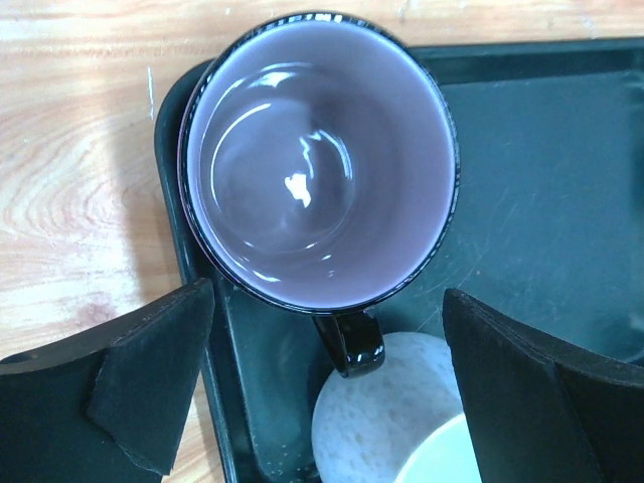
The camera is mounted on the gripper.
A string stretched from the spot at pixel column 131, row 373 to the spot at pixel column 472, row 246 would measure 20 centimeters.
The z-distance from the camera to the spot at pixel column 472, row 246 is 24 centimeters.
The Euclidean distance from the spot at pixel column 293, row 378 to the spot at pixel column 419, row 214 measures 12 centimeters.
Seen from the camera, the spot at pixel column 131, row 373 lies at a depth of 9 centimeters.
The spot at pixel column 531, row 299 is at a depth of 26 centimeters.
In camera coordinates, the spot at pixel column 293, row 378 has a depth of 21 centimeters.
